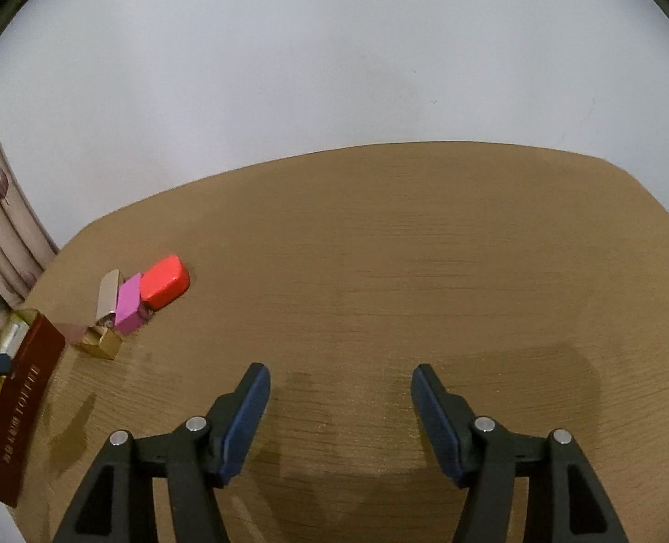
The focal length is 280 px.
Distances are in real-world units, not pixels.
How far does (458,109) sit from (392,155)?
0.463 feet

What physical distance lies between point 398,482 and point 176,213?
0.35m

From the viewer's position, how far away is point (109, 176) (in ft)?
1.42

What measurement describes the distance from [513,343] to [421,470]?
68 mm

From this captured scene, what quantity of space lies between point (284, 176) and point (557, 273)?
271mm

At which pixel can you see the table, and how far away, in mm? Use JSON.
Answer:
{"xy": [437, 249], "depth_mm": 161}

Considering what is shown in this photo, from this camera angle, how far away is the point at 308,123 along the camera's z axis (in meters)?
0.36

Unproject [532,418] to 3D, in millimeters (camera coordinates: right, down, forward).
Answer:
(79, 57, 81)

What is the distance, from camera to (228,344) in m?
0.15

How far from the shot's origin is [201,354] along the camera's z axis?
5.72 inches

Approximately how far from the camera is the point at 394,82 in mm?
303

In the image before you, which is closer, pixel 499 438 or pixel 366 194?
pixel 499 438

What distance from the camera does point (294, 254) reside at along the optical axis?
186mm

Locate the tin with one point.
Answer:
(23, 401)

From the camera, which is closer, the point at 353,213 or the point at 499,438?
the point at 499,438

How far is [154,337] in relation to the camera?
0.16m

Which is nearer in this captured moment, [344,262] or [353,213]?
[344,262]

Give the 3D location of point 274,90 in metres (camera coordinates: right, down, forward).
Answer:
(-0.082, -0.249, 0.327)

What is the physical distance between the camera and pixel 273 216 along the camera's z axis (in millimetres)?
233
